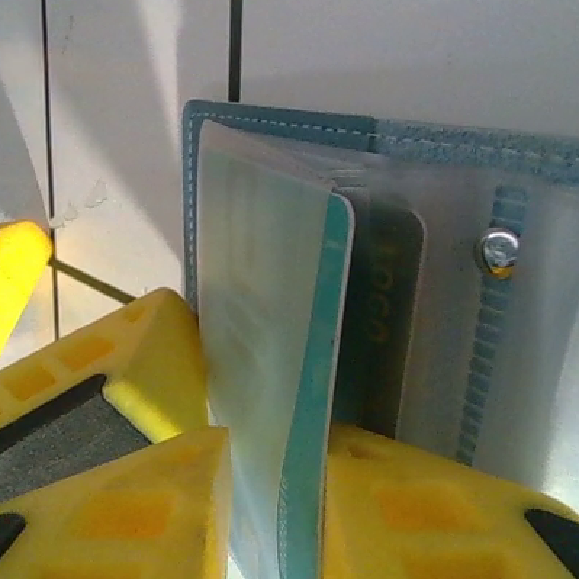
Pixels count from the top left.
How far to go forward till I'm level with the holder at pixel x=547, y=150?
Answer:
0.7 cm
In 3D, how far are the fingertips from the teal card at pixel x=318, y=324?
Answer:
2.6 cm
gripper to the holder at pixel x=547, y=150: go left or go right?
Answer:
right
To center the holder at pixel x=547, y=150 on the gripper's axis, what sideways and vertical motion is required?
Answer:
right 3.7 cm / up 4.9 cm
